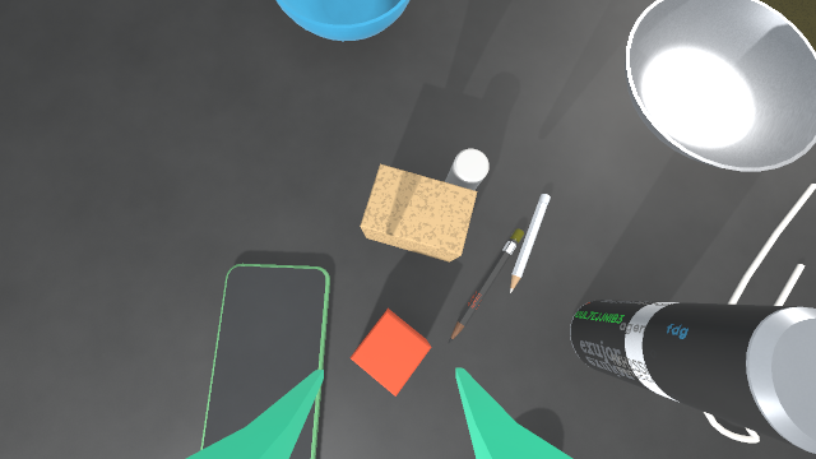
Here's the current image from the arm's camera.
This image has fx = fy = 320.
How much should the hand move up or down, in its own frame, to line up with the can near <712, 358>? You need 15 millimeters up.
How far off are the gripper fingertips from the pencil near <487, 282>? The fingertips are 120 millimeters from the pencil near <487, 282>.
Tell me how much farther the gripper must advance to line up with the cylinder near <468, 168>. Still 74 millimeters.
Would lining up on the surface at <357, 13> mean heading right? No.
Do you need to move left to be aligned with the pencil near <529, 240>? No.
